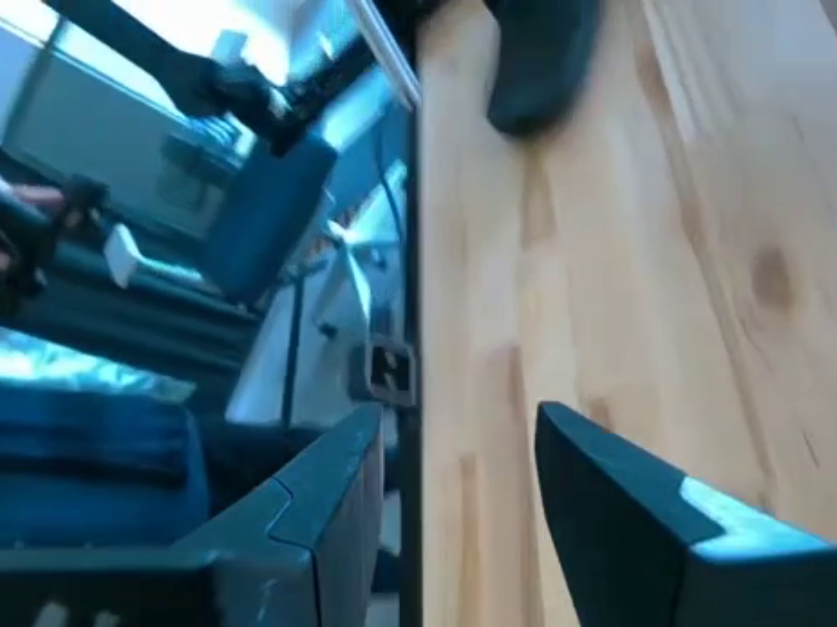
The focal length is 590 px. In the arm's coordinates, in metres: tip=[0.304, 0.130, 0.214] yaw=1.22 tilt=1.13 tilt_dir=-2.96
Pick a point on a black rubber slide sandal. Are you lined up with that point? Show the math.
Black rubber slide sandal: at (550, 28)
Where the gripper would land if lowered vertically: (833, 557)
Offset right in the picture ≈ -0.054 m
Offset up in the picture ≈ 0.384 m
Picture right, in the arm's axes = (cos(yaw), sin(yaw)) = (cos(1.22), sin(1.22)) = (0.344, 0.939)
Picture up, in the arm's axes = (-sin(yaw), cos(yaw)) = (-0.939, 0.344)
Move = offset right · picture right + offset up · picture up = -0.054 · (0.344, 0.939) + 0.384 · (-0.939, 0.344) = (-0.379, 0.081) m
New position = tip + move = (0.304, 0.130) + (-0.379, 0.081) = (-0.075, 0.211) m
Length of the move = √((-0.379)² + 0.081²) = 0.388 m
Lined up (within 0.02 m)? 0.388 ≥ 0.02, so no
